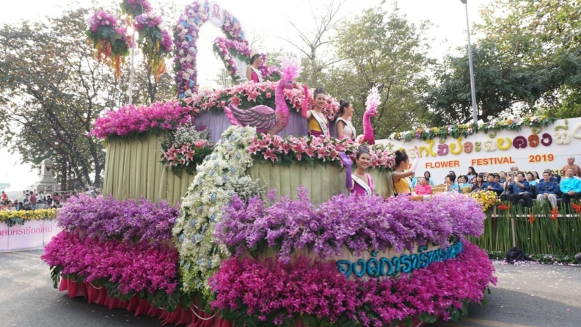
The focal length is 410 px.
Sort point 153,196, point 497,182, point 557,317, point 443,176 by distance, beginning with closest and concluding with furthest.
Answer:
point 557,317 → point 153,196 → point 497,182 → point 443,176

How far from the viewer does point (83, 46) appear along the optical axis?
21.6 m

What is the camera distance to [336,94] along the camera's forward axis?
22.3 meters

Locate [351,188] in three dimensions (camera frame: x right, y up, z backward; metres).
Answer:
(0.72, -0.30, -4.86)

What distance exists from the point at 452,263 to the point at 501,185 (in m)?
6.38

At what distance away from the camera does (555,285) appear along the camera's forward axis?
6.44m

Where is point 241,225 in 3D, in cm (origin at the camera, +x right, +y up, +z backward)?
(-47, -60, -397)

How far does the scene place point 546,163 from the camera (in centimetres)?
1159

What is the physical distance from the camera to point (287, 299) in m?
3.71

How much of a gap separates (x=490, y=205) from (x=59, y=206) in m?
17.9

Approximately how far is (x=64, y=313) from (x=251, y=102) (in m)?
3.88

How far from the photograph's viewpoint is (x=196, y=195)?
4.56 metres

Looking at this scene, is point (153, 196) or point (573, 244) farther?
point (573, 244)

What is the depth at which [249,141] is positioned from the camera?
4639 mm

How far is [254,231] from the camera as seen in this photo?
12.8 feet

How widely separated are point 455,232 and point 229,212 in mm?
2591

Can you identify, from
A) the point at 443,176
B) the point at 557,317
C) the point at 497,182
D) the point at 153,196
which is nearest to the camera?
the point at 557,317

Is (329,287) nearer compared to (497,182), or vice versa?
(329,287)

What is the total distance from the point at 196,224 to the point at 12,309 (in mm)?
3544

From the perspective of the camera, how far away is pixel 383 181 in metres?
5.67

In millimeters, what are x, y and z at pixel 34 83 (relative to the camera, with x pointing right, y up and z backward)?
(-12533, 3892, -20243)

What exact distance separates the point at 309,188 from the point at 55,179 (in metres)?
30.6

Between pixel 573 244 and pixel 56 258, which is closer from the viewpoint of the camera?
pixel 56 258
